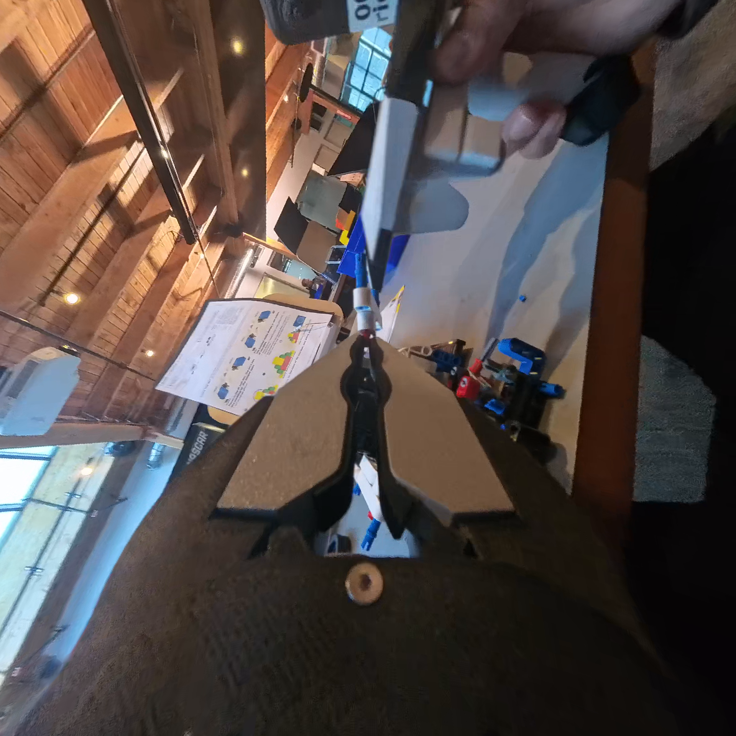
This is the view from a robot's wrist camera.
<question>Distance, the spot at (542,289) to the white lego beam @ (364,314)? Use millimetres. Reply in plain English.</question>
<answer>Taking depth into account, the spot at (542,289) and the white lego beam @ (364,314) are 114 mm apart.</answer>
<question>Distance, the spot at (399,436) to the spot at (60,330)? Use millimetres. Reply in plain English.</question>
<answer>Taking depth into account, the spot at (399,436) and the spot at (60,330) are 5175 mm apart.</answer>
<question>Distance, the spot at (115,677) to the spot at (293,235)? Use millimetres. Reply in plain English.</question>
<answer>Taking depth into account, the spot at (115,677) and the spot at (293,235) are 2292 mm apart.</answer>
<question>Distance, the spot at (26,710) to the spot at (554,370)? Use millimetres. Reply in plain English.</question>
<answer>Taking depth into account, the spot at (26,710) and the spot at (554,370) are 9053 mm apart.</answer>
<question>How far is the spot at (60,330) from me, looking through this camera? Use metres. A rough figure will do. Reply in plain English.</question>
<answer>The distance from the camera to the spot at (60,330) is 3.69 m.</answer>
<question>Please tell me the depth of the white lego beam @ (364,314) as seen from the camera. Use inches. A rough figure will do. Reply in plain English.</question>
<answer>The white lego beam @ (364,314) is at a depth of 5 in.</answer>
